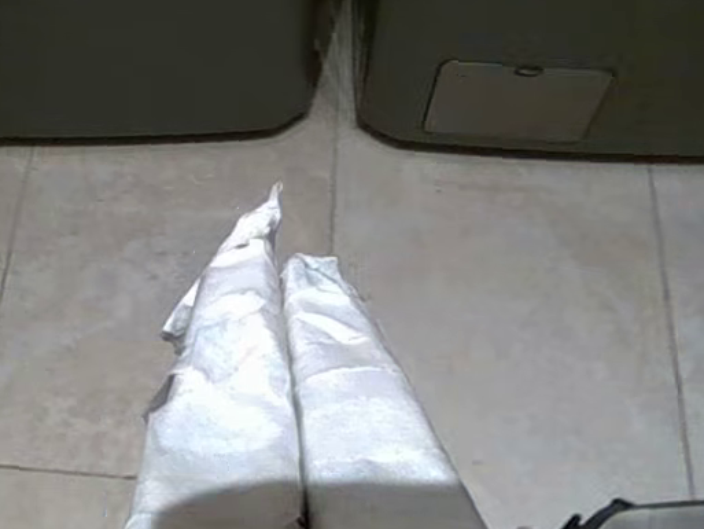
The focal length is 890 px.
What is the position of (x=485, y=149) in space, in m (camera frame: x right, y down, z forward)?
(0.141, -0.127, 1.053)

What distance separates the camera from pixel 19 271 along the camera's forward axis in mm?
925

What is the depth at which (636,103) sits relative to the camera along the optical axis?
96.6cm

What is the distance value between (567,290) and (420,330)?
0.523 feet

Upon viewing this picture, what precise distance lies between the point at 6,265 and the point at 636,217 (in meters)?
0.677

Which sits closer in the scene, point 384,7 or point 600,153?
point 384,7

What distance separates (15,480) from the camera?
0.821 m

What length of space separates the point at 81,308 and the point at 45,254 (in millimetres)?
78

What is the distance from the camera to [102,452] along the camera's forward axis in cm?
84.4

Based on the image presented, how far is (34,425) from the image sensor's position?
0.848 m

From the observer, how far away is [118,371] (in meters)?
0.884

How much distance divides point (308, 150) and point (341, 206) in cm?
8.1

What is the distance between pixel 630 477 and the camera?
0.886m

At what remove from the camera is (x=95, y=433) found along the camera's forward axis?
2.795 feet

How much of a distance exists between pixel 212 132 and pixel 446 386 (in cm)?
37.6

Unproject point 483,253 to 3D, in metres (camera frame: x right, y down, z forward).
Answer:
(0.132, -0.010, 0.990)

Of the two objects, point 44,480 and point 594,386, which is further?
point 594,386

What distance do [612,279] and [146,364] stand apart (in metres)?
0.489

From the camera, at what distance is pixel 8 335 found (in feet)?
2.917

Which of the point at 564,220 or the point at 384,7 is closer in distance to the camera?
the point at 384,7

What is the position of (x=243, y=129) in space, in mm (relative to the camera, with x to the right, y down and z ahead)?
(-124, -149, 1005)
